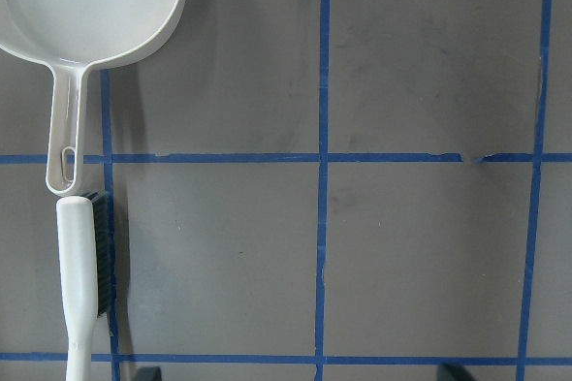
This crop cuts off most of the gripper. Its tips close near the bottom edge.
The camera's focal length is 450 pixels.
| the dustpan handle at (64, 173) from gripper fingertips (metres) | 0.401 |
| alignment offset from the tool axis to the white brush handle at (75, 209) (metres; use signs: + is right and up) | [-0.207, 0.032] |
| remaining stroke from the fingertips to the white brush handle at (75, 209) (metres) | 0.307 |
